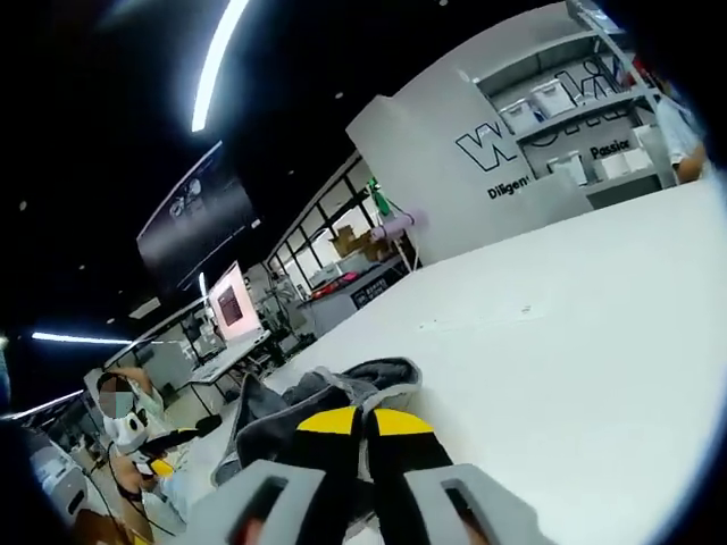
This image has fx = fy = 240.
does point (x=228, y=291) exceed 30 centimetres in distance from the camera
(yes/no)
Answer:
yes
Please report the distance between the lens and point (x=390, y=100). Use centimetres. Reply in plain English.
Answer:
The distance between the lens and point (x=390, y=100) is 206.0 centimetres.
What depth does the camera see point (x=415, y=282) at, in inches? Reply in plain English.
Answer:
The estimated depth of point (x=415, y=282) from the camera is 37.1 inches.
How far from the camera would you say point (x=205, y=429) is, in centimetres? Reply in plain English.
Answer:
In camera coordinates, point (x=205, y=429) has a depth of 44.0 centimetres.
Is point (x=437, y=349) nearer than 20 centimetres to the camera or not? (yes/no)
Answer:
no
